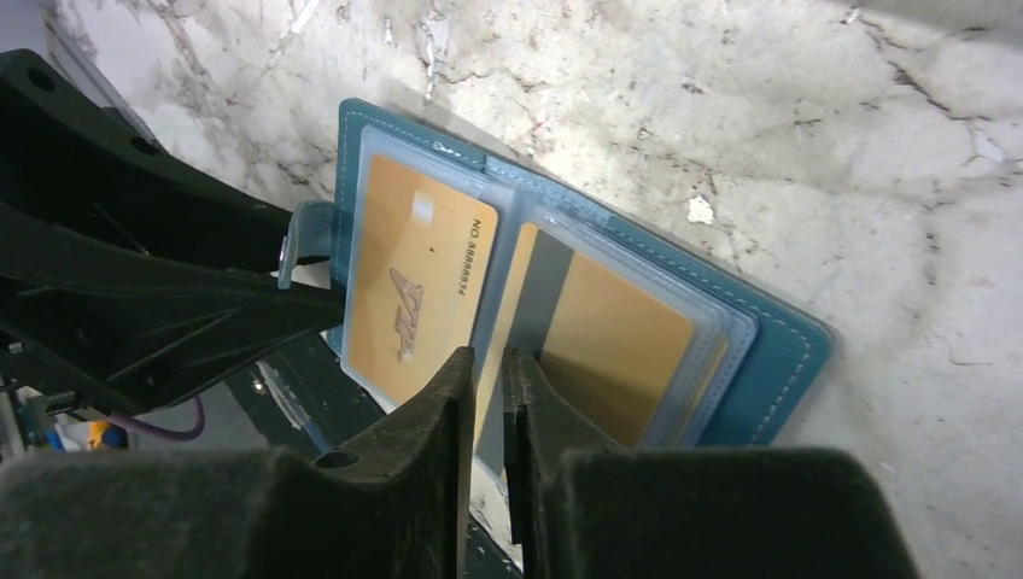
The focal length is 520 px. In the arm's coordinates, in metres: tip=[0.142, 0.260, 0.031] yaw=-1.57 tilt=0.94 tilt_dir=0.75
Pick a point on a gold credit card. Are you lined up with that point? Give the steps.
Gold credit card: at (424, 241)
Where the gripper would land if lowered vertically: (538, 339)
Error right in the image ≈ -0.033 m
Error up in the image ≈ 0.030 m
Image right, in the arm's axes = (cos(yaw), sin(yaw)) = (cos(-1.57), sin(-1.57)) = (0.001, -1.000)
Image up, in the arm's axes = (-sin(yaw), cos(yaw)) = (1.000, 0.001)
Move = error right · image right + error up · image up = -0.033 · (0.001, -1.000) + 0.030 · (1.000, 0.001) = (0.030, 0.033) m
New position = tip + move = (0.142, 0.260) + (0.030, 0.033) = (0.172, 0.293) m
Distance to move = √(0.030² + 0.033²) = 0.045 m
Lined up (within 0.02 m)? 0.045 ≥ 0.02, so no
